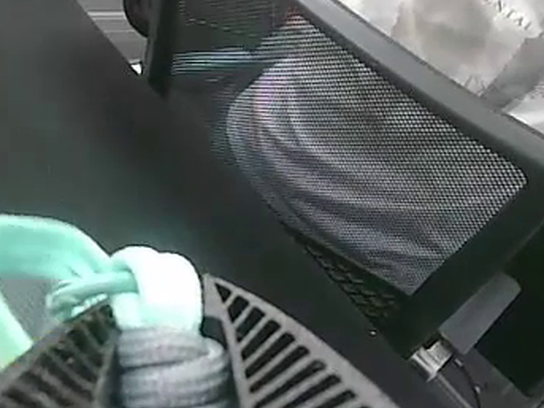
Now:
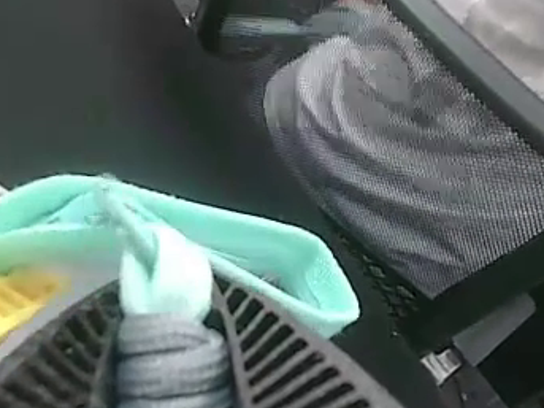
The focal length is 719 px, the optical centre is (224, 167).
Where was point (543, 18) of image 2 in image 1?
[466, 5]
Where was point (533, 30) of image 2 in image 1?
[460, 18]
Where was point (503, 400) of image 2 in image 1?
[516, 387]
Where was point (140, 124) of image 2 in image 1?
[96, 171]
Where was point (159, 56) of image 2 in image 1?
[108, 103]
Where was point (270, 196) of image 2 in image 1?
[233, 219]
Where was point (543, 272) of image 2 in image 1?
[506, 250]
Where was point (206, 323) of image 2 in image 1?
moved
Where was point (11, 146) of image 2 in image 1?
out of view
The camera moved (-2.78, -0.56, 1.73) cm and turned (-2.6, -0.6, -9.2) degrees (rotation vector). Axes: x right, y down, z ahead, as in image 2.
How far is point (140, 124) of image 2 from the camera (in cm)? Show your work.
Same point in image 1: (96, 171)
Lens distortion: small
Corrected for the turn = (96, 171) rotated by (2.6, 0.6, 9.2) degrees = (107, 119)
Parallax in x = 107 - 140 = -33 px
Pixels from centre = 107 - 224 = -117 px
Depth = (focal length * move right - pixels from centre * move ahead) / parallax = (719 * (-2.78) - (-117) * 1.73) / (-33) = (-1998.82 - (-202.41)) / (-33) = -1796.41 / (-33) = 54.4 cm
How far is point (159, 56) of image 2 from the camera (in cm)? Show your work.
Same point in image 1: (108, 103)
Lens distortion: small
Corrected for the turn = (108, 103) rotated by (2.6, 0.6, 9.2) degrees = (129, 53)
Parallax in x = 129 - 159 = -30 px
Pixels from centre = 129 - 224 = -95 px
Depth = (focal length * move right - pixels from centre * move ahead) / parallax = (719 * (-2.78) - (-95) * 1.73) / (-30) = (-1998.82 - (-164.35)) / (-30) = -1834.47 / (-30) = 61.1 cm
